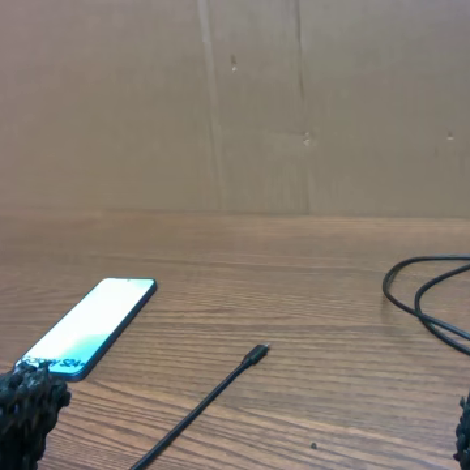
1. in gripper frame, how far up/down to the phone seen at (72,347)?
20 cm down.
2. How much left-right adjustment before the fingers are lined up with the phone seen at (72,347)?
18 cm left.
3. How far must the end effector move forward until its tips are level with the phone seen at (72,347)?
About 25 cm.
